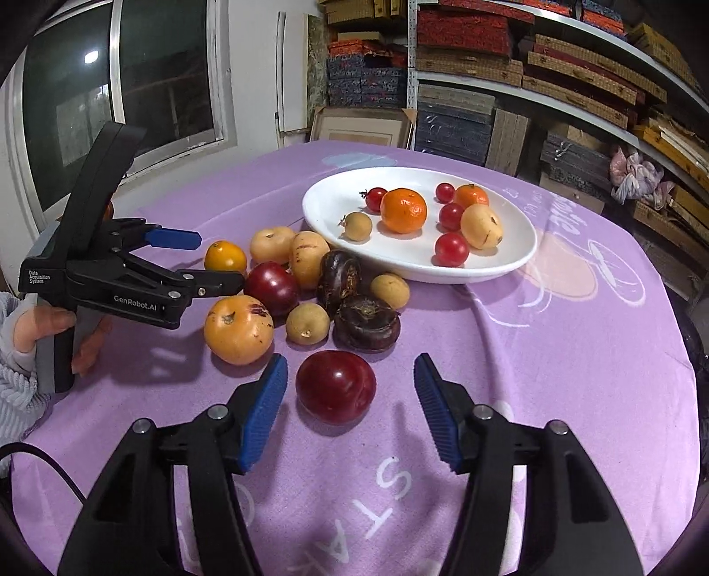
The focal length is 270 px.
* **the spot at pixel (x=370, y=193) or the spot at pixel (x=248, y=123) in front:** The spot at pixel (x=370, y=193).
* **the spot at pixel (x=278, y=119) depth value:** 1341 millimeters.
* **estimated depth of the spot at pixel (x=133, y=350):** 170 millimeters.
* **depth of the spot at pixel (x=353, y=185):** 350 millimeters.
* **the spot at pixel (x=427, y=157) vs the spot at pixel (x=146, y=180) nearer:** The spot at pixel (x=427, y=157).
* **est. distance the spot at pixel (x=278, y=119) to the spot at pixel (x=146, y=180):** 837 millimeters.
